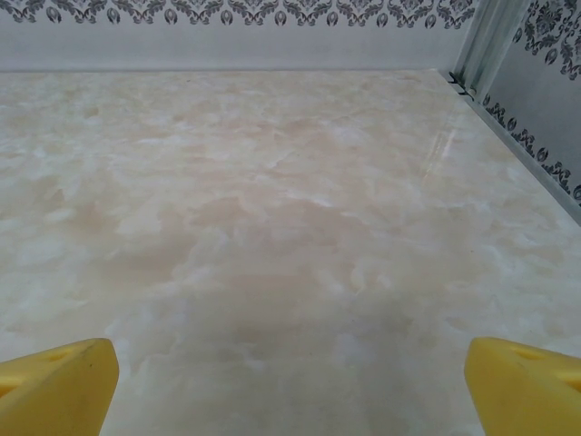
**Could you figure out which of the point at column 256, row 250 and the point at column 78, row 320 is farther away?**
The point at column 256, row 250 sits farther back.

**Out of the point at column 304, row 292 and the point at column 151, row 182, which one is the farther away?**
The more distant is the point at column 151, row 182.

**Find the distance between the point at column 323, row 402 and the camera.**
16.3 centimetres.

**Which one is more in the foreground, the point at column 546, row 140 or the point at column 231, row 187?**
Closer: the point at column 231, row 187

